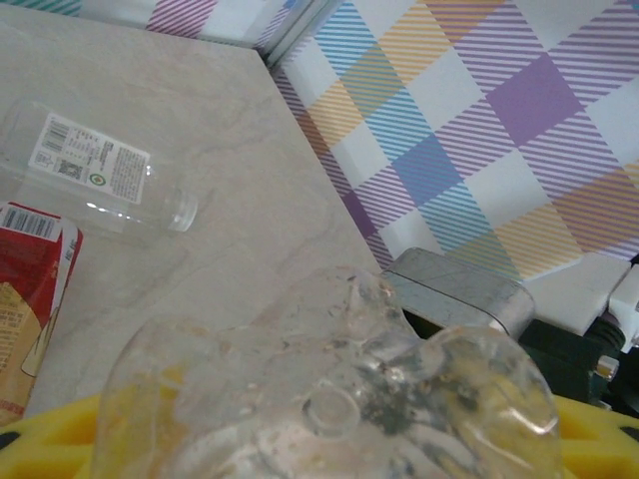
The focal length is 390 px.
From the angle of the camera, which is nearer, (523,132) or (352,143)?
(523,132)

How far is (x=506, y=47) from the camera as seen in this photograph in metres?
0.528

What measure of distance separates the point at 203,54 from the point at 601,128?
0.552m

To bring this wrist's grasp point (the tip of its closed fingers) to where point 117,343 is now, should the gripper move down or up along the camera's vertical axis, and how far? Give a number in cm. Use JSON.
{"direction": "down", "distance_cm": 5.1}

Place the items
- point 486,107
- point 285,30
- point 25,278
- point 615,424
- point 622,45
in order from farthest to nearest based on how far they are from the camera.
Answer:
point 285,30
point 486,107
point 622,45
point 25,278
point 615,424

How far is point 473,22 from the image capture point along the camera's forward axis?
543 mm

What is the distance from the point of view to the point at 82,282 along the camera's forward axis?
1.081 feet

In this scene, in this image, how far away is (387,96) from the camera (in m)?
0.640

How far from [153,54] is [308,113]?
30.4cm

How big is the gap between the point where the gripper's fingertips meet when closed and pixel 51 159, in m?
0.313

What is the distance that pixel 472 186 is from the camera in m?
0.599

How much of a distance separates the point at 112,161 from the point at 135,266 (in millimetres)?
98

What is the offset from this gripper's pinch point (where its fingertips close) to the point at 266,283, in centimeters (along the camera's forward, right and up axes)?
(37.3, -5.7, -1.6)

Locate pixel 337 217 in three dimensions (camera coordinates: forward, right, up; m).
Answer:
(0.625, 0.038, 0.038)

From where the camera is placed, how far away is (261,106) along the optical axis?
61.7 cm

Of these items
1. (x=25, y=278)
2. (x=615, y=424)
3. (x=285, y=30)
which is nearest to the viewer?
(x=615, y=424)

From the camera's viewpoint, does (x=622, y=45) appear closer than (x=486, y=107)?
Yes

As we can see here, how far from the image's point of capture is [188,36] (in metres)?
0.582

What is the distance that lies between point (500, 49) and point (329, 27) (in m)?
0.284

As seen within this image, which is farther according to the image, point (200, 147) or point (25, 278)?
point (200, 147)

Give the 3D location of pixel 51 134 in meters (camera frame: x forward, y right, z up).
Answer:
(0.314, -0.212, 0.086)

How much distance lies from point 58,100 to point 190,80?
186mm

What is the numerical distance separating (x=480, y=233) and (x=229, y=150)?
0.398m

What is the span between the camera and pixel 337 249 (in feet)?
1.928

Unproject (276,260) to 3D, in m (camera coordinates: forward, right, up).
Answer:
(0.492, -0.047, -0.025)

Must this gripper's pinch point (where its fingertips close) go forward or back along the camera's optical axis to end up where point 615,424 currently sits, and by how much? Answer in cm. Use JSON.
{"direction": "back", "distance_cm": 3.0}

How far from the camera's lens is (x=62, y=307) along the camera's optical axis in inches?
12.25
